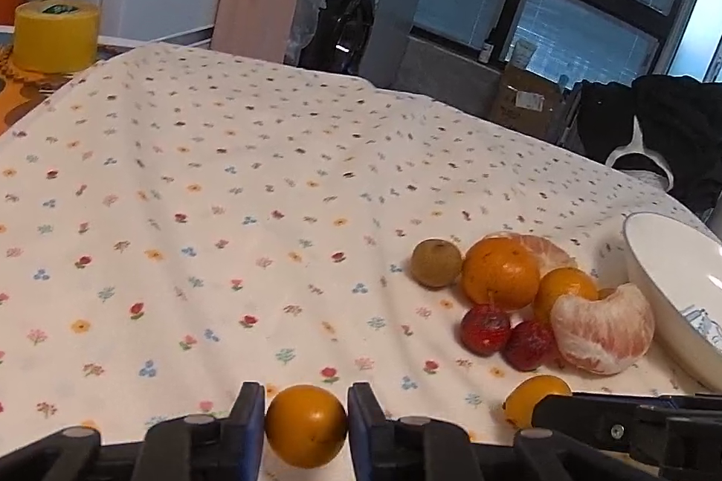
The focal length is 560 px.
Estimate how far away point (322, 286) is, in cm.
27.2
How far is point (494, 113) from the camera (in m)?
2.419
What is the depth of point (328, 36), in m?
1.722
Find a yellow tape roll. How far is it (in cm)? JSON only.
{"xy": [56, 34], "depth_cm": 40.0}
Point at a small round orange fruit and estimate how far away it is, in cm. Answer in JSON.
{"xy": [304, 420], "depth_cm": 13.7}
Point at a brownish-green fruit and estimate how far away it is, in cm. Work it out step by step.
Pixel: (436, 262)
Opposite edges: (410, 263), (462, 263)
Apparent span = 462 − 410 = 52 px
Real span ≈ 2.8 cm
Depth = focal length × real span ÷ apparent span = 560 × 2.8 ÷ 52 = 30.2 cm
